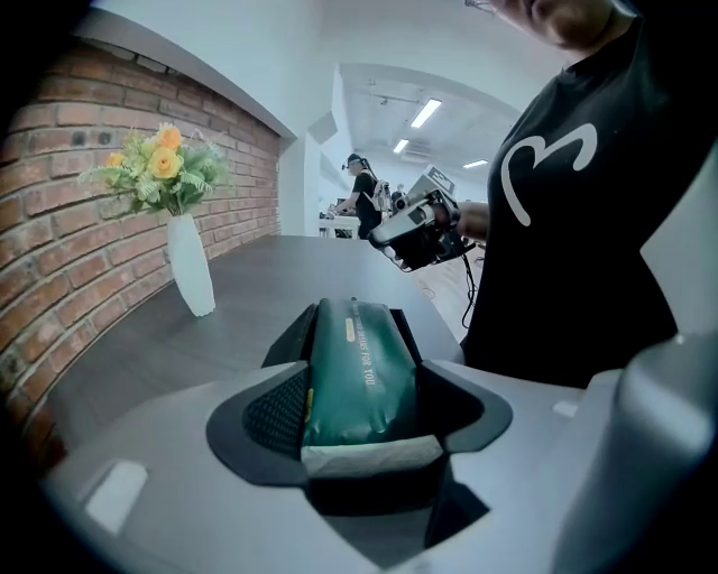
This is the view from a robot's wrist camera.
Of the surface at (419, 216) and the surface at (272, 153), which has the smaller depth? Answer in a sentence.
The surface at (419, 216) is closer.
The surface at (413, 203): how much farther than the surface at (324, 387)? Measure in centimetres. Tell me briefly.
18.6 cm farther.
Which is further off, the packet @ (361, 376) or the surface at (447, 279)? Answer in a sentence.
It's the surface at (447, 279).
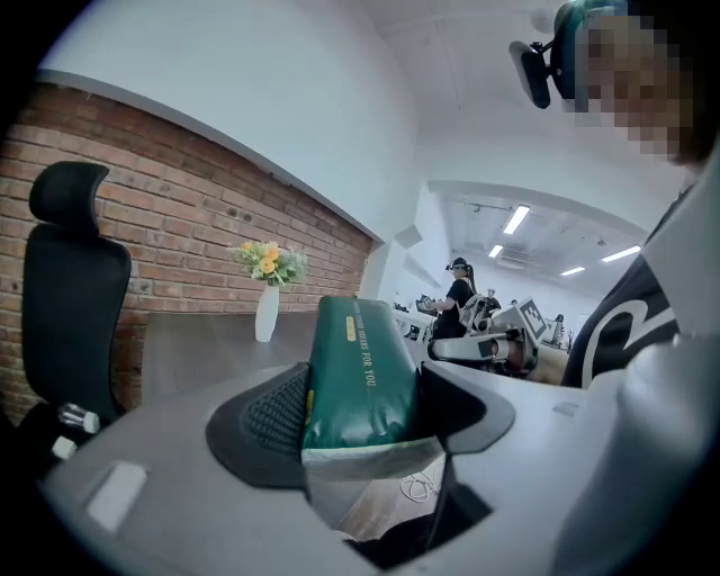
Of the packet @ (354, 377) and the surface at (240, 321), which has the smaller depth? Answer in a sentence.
The packet @ (354, 377) is closer.
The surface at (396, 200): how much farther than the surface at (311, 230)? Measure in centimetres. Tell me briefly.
45.8 cm farther.
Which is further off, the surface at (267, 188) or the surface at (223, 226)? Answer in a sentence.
It's the surface at (267, 188).
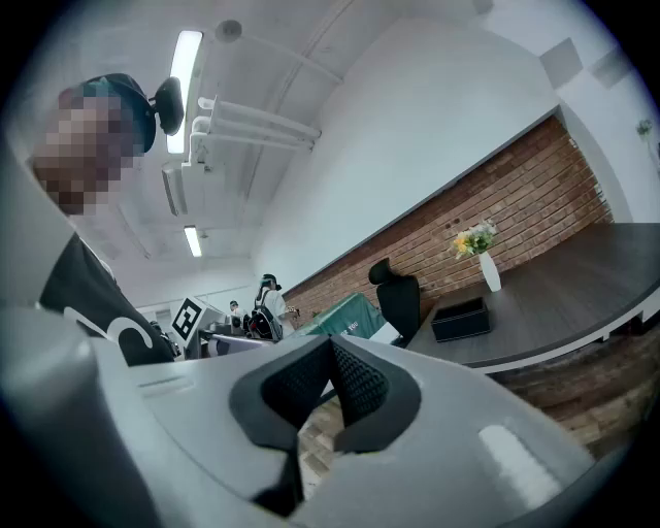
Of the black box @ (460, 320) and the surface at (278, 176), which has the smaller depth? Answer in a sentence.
The black box @ (460, 320) is closer.
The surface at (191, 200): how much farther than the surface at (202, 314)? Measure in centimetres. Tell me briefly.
171.3 cm farther.
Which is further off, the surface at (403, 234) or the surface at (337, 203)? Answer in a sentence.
It's the surface at (337, 203).
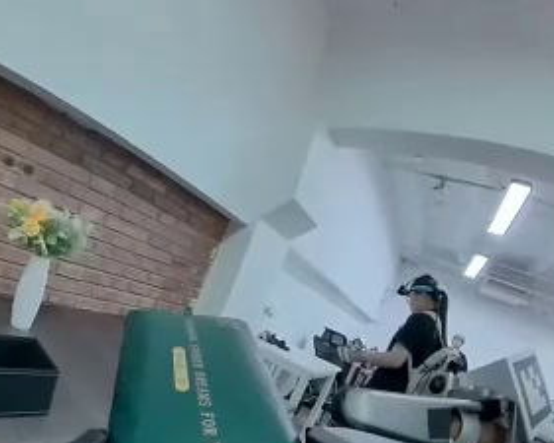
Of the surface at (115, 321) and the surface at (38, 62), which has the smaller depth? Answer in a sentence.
The surface at (38, 62) is closer.
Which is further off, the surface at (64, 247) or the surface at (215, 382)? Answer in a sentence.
It's the surface at (64, 247).
